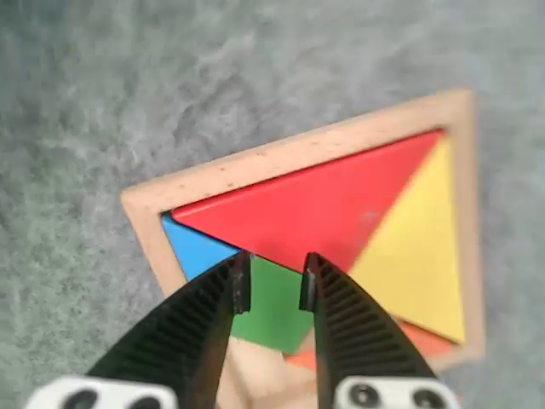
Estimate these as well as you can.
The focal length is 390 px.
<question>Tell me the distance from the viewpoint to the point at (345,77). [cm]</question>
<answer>13.9</answer>
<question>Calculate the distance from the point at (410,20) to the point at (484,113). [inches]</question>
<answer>1.9</answer>
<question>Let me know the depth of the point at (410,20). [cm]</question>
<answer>13.4</answer>
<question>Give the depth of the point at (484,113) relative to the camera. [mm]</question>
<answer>150</answer>
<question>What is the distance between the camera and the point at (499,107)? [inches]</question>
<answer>5.9</answer>
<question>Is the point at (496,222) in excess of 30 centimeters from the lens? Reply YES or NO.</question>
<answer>NO.</answer>
